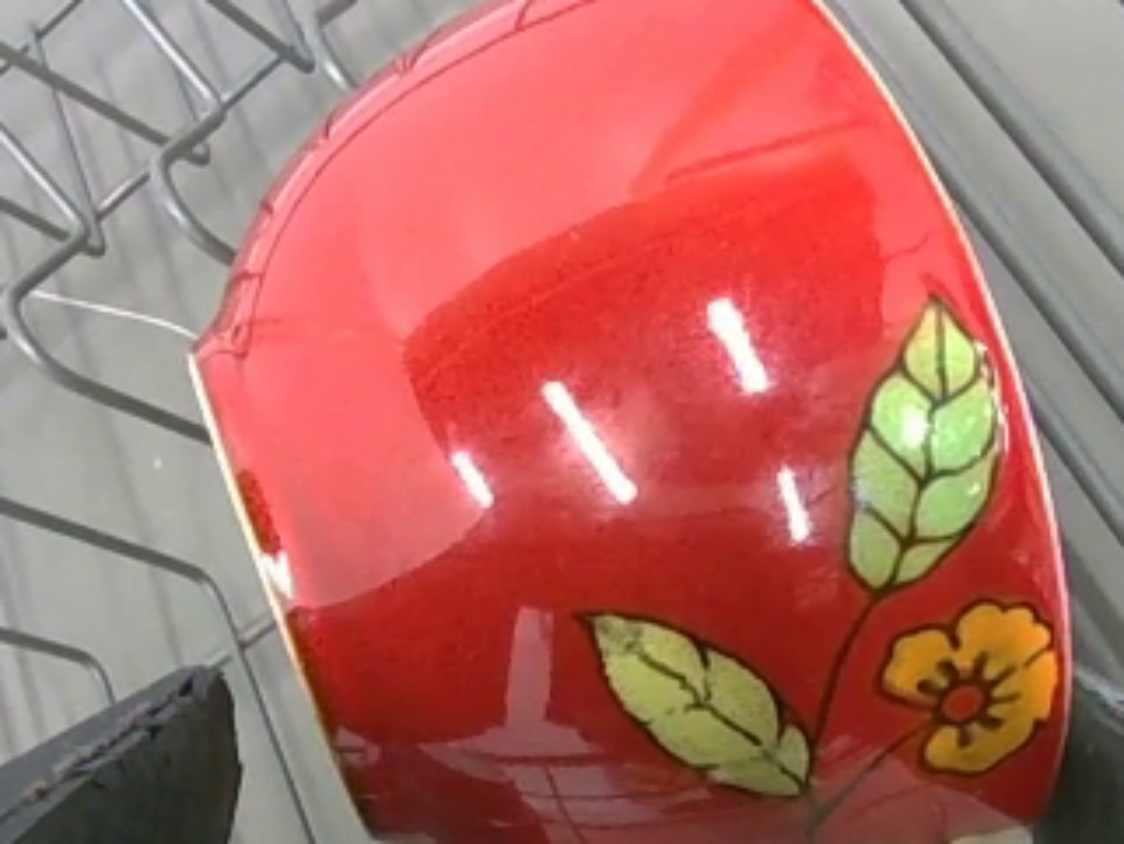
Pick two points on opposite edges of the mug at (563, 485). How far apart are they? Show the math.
Actual size ~ 6.2 cm
Edge pixels: (271, 593), (997, 325)
Apparent size = sqrt((997 - 271)**2 + (593 - 325)**2) = 774 px
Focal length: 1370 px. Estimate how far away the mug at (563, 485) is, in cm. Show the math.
Distance from the camera = focal length * actual size / apparent size = 1370 * 6.2 / 774 = 11.0 cm
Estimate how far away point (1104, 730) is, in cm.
12.3
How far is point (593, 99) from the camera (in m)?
0.109
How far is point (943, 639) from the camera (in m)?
0.105
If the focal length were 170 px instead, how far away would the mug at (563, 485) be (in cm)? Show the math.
Distance from the camera = focal length * actual size / apparent size = 170 * 6.2 / 774 = 1.4 cm
